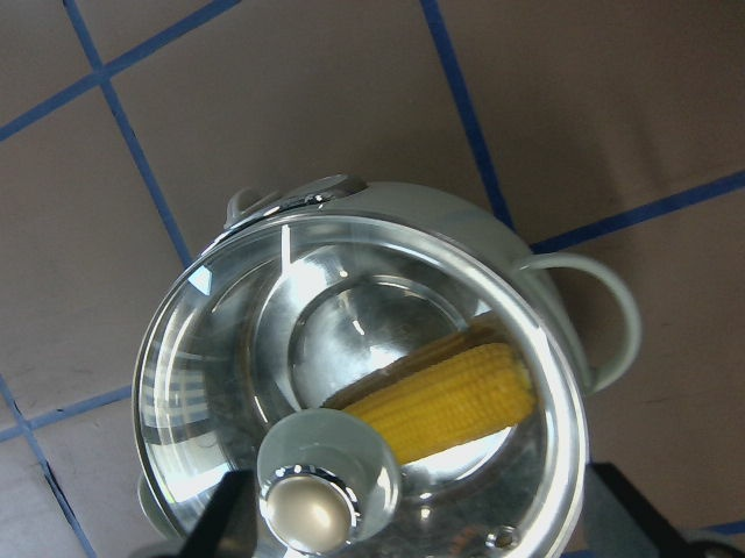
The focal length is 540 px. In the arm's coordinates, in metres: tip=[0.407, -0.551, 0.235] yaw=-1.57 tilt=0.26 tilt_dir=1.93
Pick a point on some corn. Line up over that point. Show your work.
Corn: pixel (454, 401)
Going straight down, the gripper lands at: (466, 319)
Gap right in the image ~ -0.003 m
Gap up in the image ~ -0.037 m
Image right, in the arm's axes = (cos(yaw), sin(yaw)) = (cos(-1.57), sin(-1.57)) = (0.001, -1.000)
Image up, in the arm's axes = (-sin(yaw), cos(yaw)) = (1.000, 0.001)
Move = gap right * image right + gap up * image up = -0.003 * (0.001, -1.000) + (-0.037) * (1.000, 0.001) = (-0.037, 0.003) m
New position = tip + move = (0.407, -0.551) + (-0.037, 0.003) = (0.370, -0.548) m
Distance to move = sqrt((-0.037)**2 + 0.003**2) = 0.037 m
Lined up before the move (within 0.02 m)? 0.037 >= 0.02, so no
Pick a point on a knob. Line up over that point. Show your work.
Knob: pixel (309, 508)
Going straight down, the gripper lands at: (466, 319)
Gap right in the image ~ -0.052 m
Gap up in the image ~ -0.045 m
Image right, in the arm's axes = (cos(yaw), sin(yaw)) = (cos(-1.57), sin(-1.57)) = (0.001, -1.000)
Image up, in the arm's axes = (-sin(yaw), cos(yaw)) = (1.000, 0.001)
Move = gap right * image right + gap up * image up = -0.052 * (0.001, -1.000) + (-0.045) * (1.000, 0.001) = (-0.045, 0.052) m
New position = tip + move = (0.407, -0.551) + (-0.045, 0.052) = (0.362, -0.499) m
Distance to move = sqrt((-0.045)**2 + 0.052**2) = 0.069 m
Lined up before the move (within 0.02 m)? 0.069 >= 0.02, so no
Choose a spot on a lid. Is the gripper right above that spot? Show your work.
Lid: pixel (234, 348)
Going straight down, the gripper lands at: (466, 319)
Gap right in the image ~ -0.142 m
Gap up in the image ~ -0.016 m
Image right, in the arm's axes = (cos(yaw), sin(yaw)) = (cos(-1.57), sin(-1.57)) = (0.001, -1.000)
Image up, in the arm's axes = (-sin(yaw), cos(yaw)) = (1.000, 0.001)
Move = gap right * image right + gap up * image up = -0.142 * (0.001, -1.000) + (-0.016) * (1.000, 0.001) = (-0.016, 0.142) m
New position = tip + move = (0.407, -0.551) + (-0.016, 0.142) = (0.391, -0.409) m
Distance to move = sqrt((-0.016)**2 + 0.142**2) = 0.143 m
Lined up (within 0.02 m)? 0.143 >= 0.02, so no
